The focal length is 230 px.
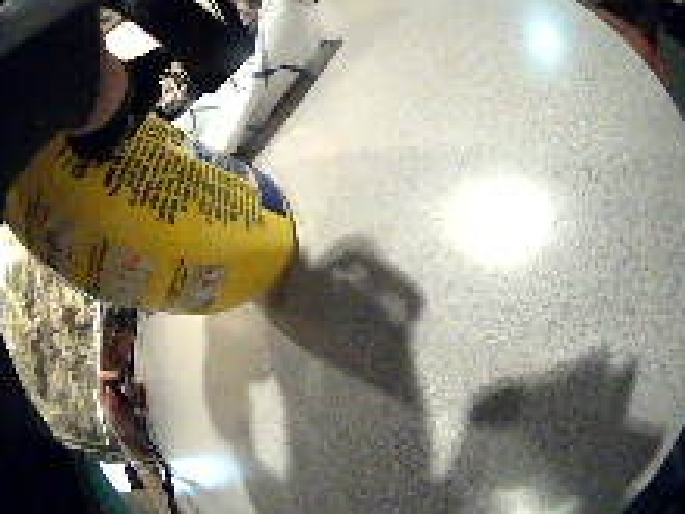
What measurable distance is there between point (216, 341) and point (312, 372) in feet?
0.283

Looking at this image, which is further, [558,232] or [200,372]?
[200,372]

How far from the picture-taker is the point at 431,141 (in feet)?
0.248

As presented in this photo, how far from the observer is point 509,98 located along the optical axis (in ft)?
0.191

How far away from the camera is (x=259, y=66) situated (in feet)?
0.413

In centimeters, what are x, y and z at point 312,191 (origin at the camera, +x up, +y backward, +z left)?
(3.2, -11.1, 1.5)

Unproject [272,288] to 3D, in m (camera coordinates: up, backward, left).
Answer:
(-0.015, -0.111, 0.033)

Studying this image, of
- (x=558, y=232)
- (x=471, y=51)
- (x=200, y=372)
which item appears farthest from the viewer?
(x=200, y=372)

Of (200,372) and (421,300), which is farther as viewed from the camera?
(200,372)

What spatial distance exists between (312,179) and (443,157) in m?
0.065

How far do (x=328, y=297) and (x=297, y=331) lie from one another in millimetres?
21

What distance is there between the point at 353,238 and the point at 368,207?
0.044 ft

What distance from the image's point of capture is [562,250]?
0.147 ft

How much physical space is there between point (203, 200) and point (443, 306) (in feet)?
0.266

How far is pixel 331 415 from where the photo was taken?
0.075m

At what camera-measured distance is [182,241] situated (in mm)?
62

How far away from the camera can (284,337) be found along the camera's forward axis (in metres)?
0.098

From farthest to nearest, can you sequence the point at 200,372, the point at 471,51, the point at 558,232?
the point at 200,372 → the point at 471,51 → the point at 558,232

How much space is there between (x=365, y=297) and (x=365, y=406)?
0.036 metres

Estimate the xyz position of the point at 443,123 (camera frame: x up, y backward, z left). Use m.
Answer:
(0.049, -0.074, -0.037)

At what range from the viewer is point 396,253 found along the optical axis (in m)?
0.075

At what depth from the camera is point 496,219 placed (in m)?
0.057
